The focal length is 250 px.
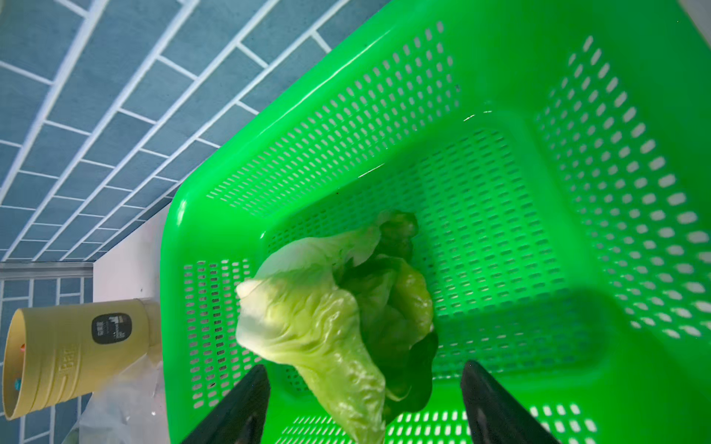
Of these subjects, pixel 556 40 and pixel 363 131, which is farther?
pixel 363 131

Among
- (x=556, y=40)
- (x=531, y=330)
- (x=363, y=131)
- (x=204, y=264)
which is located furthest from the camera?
(x=204, y=264)

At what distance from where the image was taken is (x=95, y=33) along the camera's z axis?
214 mm

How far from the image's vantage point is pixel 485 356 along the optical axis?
0.629 ft

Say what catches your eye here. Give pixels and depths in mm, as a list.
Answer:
- basket [500, 58]: 170 mm
- cabbage [307, 318]: 148 mm

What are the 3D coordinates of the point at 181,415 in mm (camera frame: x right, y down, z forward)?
(-148, 143, 207)

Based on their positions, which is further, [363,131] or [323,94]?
[363,131]

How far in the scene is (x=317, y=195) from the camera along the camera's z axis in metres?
0.28

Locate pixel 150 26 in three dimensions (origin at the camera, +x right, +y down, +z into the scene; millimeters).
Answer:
(-181, -166, 217)

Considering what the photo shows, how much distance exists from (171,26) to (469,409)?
333 mm

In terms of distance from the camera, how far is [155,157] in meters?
0.37

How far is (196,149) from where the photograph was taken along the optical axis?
37.7 cm

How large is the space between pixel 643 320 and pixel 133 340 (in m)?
0.53

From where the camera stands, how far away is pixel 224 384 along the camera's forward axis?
236mm

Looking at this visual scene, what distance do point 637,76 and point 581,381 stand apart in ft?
0.54

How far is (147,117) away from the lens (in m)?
0.31

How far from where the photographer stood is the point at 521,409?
70 millimetres

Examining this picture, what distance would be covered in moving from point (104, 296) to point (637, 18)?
0.91 metres
